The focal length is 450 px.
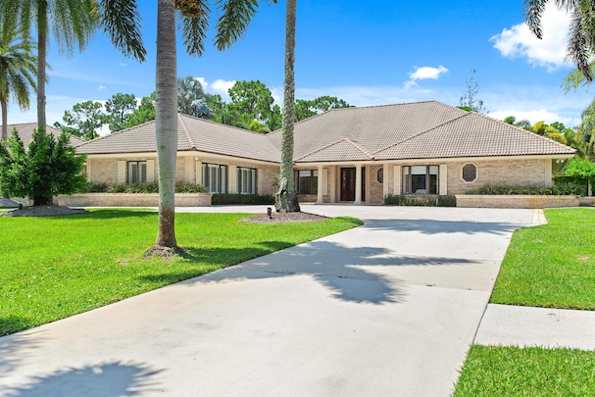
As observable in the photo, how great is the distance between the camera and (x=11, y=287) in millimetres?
6489

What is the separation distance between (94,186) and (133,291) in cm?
2671

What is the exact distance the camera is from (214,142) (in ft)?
99.2

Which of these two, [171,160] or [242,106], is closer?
[171,160]

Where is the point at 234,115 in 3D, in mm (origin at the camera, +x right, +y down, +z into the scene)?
(-8869, -11787, 64148)

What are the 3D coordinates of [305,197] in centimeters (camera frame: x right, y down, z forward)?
(60, -8, 3469)

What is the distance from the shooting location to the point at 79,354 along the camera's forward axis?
402 centimetres

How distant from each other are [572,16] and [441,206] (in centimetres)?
1358

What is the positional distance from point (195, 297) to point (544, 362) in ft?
13.2

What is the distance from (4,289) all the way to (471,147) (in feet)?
85.1

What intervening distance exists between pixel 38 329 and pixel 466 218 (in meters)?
16.1

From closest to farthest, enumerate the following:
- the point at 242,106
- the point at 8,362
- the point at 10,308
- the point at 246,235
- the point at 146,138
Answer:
1. the point at 8,362
2. the point at 10,308
3. the point at 246,235
4. the point at 146,138
5. the point at 242,106

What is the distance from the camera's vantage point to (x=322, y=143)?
3560cm

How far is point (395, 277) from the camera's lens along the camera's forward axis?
7077mm

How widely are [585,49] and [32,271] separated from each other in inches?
696

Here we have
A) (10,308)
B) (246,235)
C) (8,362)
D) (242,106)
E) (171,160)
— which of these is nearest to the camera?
(8,362)

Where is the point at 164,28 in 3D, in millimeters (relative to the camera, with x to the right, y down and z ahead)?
(-2805, -3569, 9519)

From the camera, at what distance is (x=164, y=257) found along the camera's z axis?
29.3 feet

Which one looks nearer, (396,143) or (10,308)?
(10,308)

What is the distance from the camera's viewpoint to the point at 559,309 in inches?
211

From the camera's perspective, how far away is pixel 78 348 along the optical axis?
13.7 ft

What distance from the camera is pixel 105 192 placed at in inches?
1174

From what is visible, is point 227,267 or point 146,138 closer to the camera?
point 227,267
